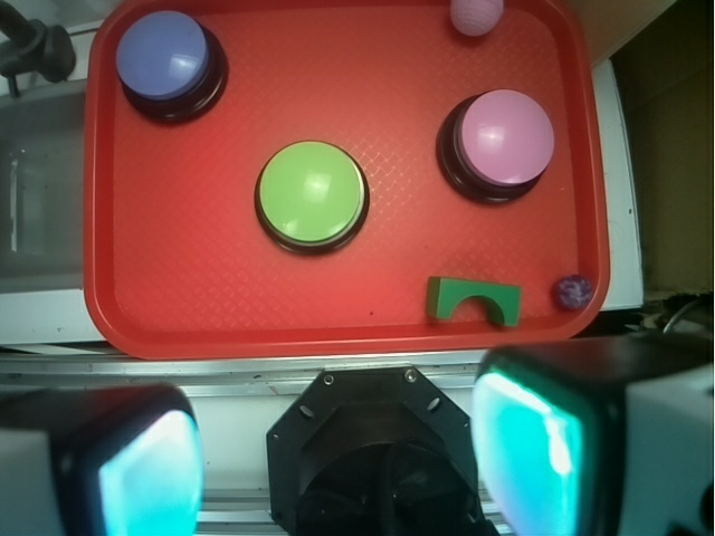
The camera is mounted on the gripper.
Measured across, the green button located at 311,193 comes to 8.3 centimeters.
Straight-line distance, the green button located at 311,193 to the pink button located at 505,139: 14.8 centimeters.
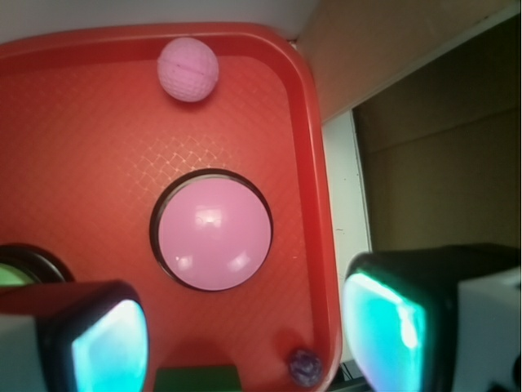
Measured across, the pink button comes to 8.1 centimeters.
